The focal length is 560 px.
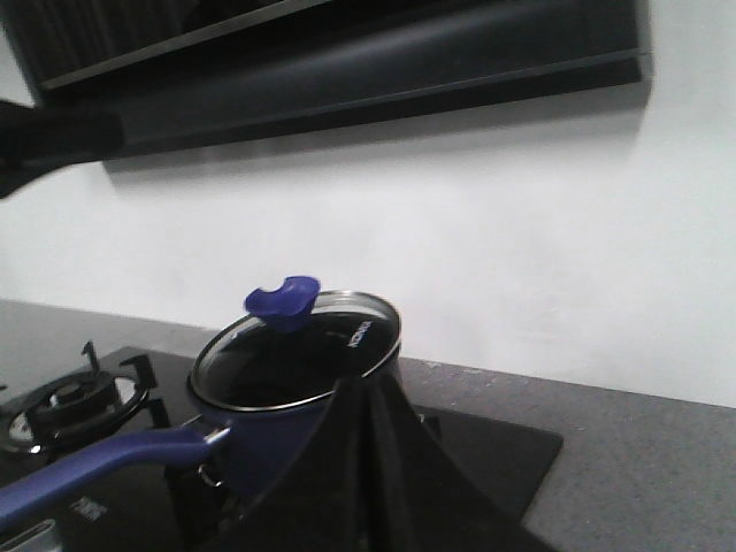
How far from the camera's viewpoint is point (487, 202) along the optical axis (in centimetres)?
60.2

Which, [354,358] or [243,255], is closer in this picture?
[354,358]

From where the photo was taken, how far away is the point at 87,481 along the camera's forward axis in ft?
1.064

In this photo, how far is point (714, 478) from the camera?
0.451 m

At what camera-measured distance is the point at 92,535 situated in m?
0.498

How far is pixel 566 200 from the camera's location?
1.819ft

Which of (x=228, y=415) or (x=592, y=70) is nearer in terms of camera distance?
(x=228, y=415)

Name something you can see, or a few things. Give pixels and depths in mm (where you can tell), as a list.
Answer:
- blue lid knob (282, 299): 431 mm
- range hood (346, 69): 589 mm
- glass lid (297, 351)

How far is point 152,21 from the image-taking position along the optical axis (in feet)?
2.376

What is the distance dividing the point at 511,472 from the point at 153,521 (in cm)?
31.9

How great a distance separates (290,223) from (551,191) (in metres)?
0.365

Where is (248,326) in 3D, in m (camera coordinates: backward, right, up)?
(-0.494, -0.108, -0.054)

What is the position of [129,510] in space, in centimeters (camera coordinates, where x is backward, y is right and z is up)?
(-52.7, -22.5, -22.8)

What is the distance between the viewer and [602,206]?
537mm

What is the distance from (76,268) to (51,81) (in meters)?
0.440

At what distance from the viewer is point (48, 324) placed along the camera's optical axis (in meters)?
1.146

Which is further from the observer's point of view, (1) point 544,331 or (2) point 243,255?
(2) point 243,255

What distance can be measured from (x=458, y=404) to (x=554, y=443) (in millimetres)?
120
